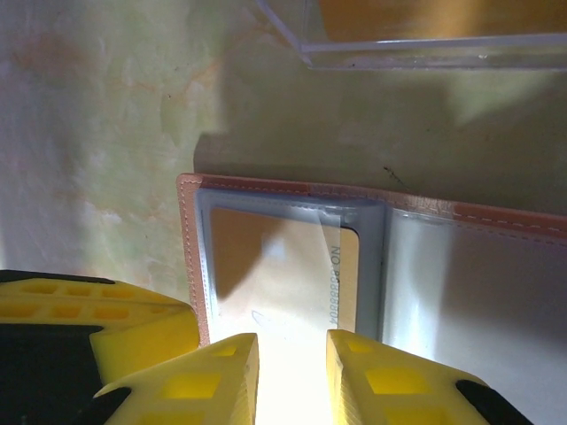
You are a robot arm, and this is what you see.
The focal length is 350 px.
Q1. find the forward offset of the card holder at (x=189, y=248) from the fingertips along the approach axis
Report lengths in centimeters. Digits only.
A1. 6.3

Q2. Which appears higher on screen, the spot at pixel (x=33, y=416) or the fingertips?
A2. the fingertips

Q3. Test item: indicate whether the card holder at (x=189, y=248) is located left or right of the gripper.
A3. left

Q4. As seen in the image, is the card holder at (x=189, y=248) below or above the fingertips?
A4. above

